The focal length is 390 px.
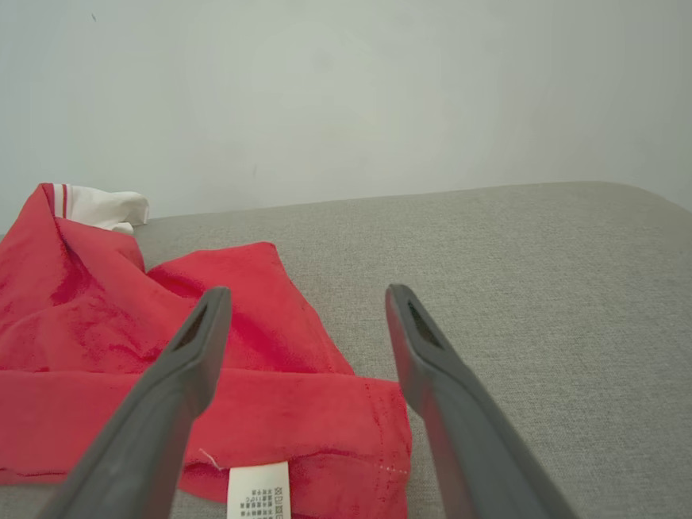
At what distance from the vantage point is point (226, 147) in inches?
24.52

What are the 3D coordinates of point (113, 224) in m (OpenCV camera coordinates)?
(-0.252, -0.039, 0.407)

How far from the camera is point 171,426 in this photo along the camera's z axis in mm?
67

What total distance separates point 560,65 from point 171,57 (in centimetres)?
55.6

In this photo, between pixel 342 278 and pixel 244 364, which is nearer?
pixel 244 364

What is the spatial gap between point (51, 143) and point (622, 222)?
31.24 inches

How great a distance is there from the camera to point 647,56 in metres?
0.568

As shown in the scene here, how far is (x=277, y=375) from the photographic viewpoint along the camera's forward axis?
0.193 m

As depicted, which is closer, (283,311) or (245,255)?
(283,311)

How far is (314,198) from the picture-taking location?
2.171 ft

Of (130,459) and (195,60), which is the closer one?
(130,459)

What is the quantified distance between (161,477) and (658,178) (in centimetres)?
80.7

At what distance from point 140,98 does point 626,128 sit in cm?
73.8

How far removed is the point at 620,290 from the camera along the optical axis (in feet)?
0.883

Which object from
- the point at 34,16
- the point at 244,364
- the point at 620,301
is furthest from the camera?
the point at 34,16

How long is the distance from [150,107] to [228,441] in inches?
23.15

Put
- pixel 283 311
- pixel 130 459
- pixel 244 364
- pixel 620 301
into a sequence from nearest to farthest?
pixel 130 459 < pixel 244 364 < pixel 283 311 < pixel 620 301

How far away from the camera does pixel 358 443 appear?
165 mm

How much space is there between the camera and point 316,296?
0.926ft

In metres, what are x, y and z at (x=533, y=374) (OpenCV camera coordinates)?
(0.103, 0.063, 0.213)

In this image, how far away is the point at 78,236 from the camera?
1.014 feet

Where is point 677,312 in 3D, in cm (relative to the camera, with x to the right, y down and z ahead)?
(21.0, 3.3, 24.9)

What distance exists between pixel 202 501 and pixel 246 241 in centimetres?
24.4
